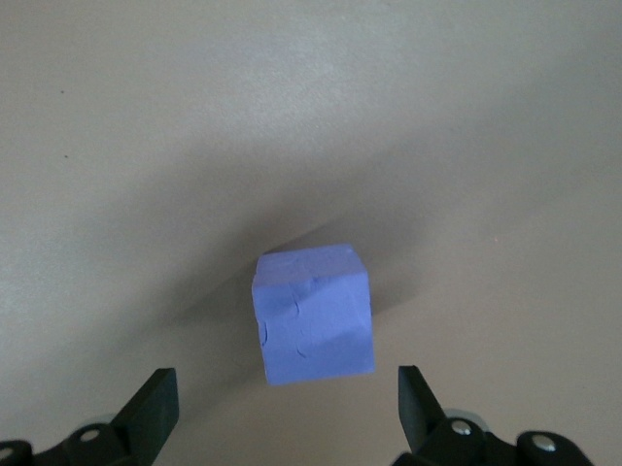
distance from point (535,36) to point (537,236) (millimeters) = 127
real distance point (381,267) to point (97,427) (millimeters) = 185
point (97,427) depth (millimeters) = 105
